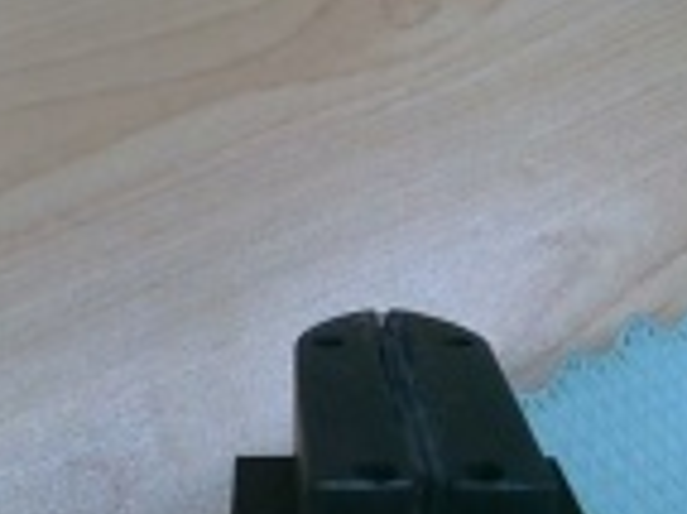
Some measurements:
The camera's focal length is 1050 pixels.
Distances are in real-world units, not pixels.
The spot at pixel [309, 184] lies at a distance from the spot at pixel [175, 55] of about 35 millimetres.
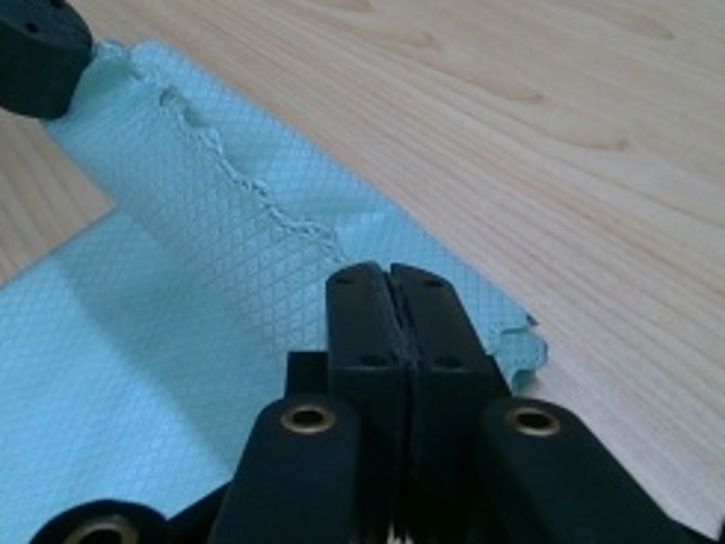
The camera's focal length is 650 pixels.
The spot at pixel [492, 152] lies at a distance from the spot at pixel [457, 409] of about 148 millimetres.
